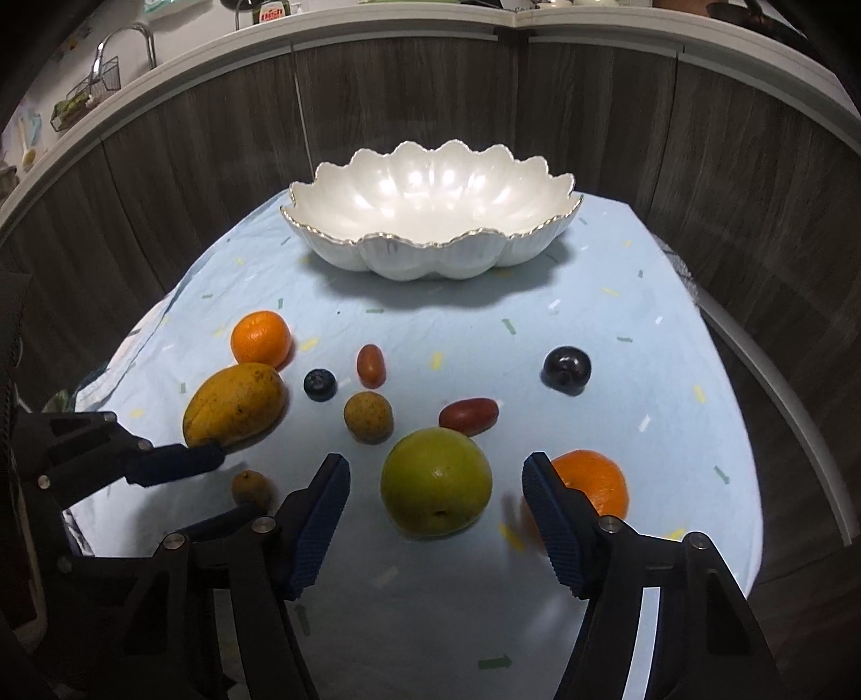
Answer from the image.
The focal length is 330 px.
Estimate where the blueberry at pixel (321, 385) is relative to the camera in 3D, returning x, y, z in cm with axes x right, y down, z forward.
(-6.8, 0.8, 19.3)
